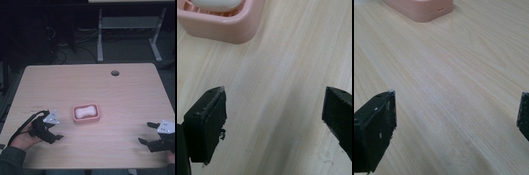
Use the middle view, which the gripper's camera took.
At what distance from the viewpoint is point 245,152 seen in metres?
0.143

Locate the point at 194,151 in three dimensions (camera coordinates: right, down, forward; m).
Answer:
(-0.031, 0.028, 0.070)

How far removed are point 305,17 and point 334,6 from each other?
0.107 ft

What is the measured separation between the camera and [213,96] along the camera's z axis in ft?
0.279

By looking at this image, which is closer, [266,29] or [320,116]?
[320,116]

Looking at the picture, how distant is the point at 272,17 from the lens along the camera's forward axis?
6.84 inches

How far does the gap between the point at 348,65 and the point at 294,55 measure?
0.175ft

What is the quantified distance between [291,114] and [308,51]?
6.6 cm

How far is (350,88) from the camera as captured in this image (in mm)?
149

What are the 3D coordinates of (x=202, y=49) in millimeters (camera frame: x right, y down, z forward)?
(-67, -42, 170)

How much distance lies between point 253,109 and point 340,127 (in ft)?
0.277

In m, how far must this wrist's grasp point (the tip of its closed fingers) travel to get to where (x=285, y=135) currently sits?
0.049

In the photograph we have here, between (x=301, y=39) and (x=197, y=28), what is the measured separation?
0.107 m

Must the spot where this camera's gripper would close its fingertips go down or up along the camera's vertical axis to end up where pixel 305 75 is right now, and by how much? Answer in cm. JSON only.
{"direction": "up", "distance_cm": 1.9}

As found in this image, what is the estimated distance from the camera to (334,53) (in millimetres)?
158

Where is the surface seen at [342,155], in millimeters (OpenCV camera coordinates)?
(67, 59, 137)

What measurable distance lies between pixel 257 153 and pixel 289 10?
0.152m

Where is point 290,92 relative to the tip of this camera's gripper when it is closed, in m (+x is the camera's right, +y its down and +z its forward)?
(0.018, -0.003, 0.039)

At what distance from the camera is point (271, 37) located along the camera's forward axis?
168 millimetres

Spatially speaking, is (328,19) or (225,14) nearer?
(225,14)

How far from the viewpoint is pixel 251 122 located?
0.487 ft

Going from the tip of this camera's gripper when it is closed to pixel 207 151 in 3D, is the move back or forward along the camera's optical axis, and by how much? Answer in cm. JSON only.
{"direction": "back", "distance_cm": 4.4}

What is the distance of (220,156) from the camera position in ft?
0.470

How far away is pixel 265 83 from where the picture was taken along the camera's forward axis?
15.6 cm
